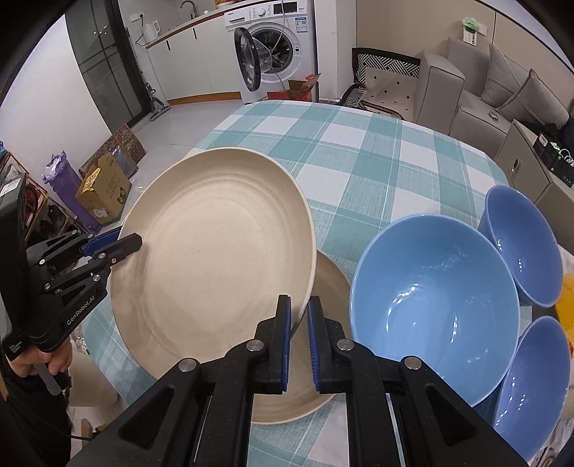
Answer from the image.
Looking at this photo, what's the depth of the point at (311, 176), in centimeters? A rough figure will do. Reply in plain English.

The point at (311, 176) is at a depth of 33 centimeters.

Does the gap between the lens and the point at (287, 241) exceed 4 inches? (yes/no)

yes

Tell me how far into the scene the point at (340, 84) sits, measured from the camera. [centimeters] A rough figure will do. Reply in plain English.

Measured from the camera, the point at (340, 84) is 118 centimeters away.

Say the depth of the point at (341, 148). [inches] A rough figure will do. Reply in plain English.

The z-distance from the camera to the point at (341, 148) is 14 inches.

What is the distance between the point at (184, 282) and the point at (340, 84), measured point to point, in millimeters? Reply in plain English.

Between the point at (184, 282) and the point at (340, 84), the distance is 1576 millimeters.

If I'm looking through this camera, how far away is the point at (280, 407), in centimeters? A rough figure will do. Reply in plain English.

Seen from the camera, the point at (280, 407) lies at a depth of 17 centimeters.

